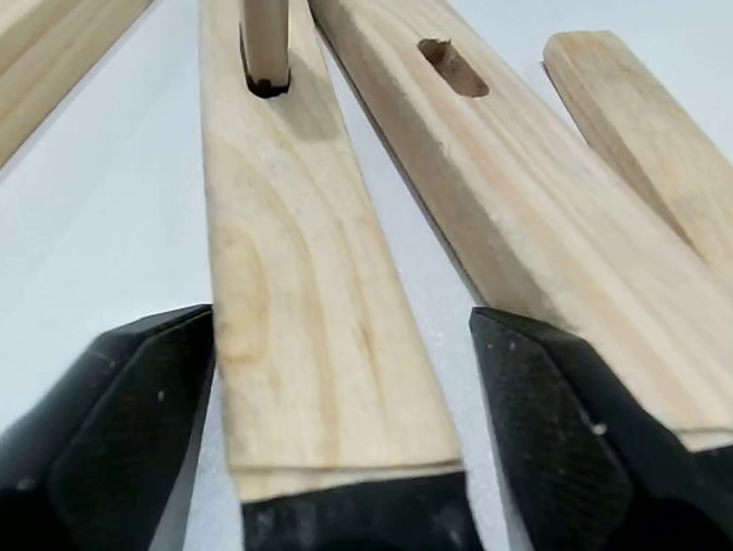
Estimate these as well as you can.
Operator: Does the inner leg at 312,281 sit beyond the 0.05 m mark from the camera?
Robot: Yes.
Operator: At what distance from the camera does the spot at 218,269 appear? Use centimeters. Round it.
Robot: About 8 cm.
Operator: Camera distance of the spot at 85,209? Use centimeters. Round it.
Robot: About 12 cm.
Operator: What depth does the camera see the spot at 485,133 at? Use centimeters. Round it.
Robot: About 11 cm.
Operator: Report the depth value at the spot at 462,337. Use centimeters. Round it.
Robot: About 10 cm.
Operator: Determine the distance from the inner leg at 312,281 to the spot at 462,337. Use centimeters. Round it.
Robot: About 4 cm.
